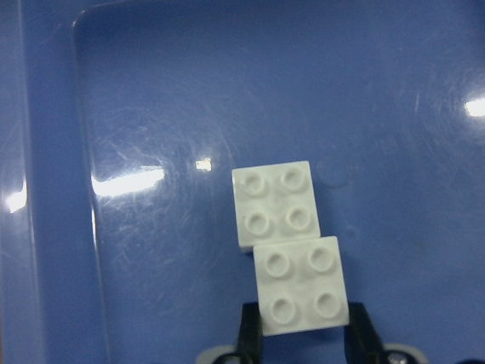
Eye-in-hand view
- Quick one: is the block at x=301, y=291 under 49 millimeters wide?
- Yes
